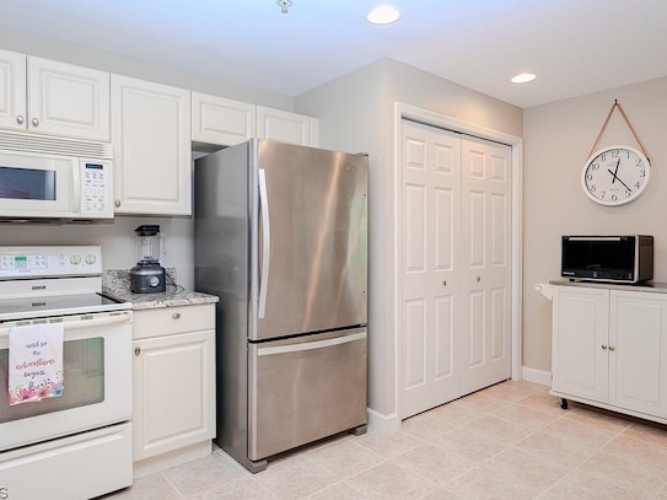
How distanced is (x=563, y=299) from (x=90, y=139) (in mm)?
3175

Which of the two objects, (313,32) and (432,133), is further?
(432,133)

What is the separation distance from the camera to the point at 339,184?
8.58ft

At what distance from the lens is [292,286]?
2.43 meters

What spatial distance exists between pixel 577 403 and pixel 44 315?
3.43 m

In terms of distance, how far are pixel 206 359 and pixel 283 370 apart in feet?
1.38

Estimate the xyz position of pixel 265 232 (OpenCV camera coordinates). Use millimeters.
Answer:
(-351, -89, 2307)

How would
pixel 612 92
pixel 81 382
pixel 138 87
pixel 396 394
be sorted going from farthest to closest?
pixel 612 92, pixel 396 394, pixel 138 87, pixel 81 382

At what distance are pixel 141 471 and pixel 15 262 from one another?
49.3 inches

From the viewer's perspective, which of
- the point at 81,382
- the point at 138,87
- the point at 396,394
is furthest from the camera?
the point at 396,394

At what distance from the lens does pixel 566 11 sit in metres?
2.23

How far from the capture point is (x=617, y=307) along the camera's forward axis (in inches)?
118

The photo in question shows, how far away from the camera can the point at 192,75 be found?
296 cm

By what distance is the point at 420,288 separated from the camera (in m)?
3.09

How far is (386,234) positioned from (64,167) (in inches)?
71.6

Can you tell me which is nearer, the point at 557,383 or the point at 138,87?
the point at 138,87

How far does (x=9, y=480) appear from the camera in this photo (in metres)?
1.82

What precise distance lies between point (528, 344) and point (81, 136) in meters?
3.64

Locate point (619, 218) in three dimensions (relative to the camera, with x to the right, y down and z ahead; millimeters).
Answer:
(2086, -234, 3361)

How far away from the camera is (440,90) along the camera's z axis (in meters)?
3.13

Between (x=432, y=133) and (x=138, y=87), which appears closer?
(x=138, y=87)

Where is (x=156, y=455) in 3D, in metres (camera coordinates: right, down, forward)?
(-0.91, 1.05, 2.27)

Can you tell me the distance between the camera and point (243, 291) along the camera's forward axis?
92.8 inches
